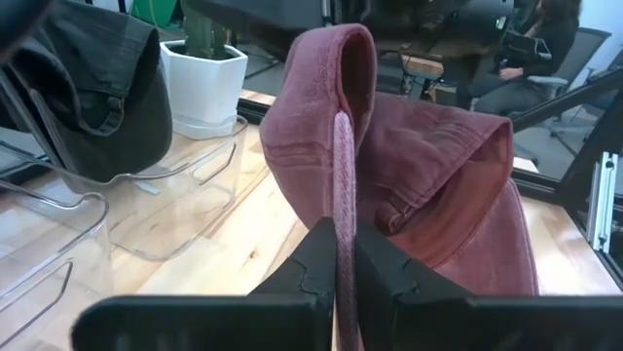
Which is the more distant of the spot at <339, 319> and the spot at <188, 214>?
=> The spot at <188, 214> is the more distant one.
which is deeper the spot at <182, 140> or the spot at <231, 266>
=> the spot at <182, 140>
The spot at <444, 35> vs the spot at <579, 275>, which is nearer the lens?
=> The nearer one is the spot at <444, 35>.
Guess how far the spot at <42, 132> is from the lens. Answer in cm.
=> It's about 29.1 cm away.
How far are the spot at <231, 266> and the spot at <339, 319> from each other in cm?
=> That's roughly 26.5 cm.
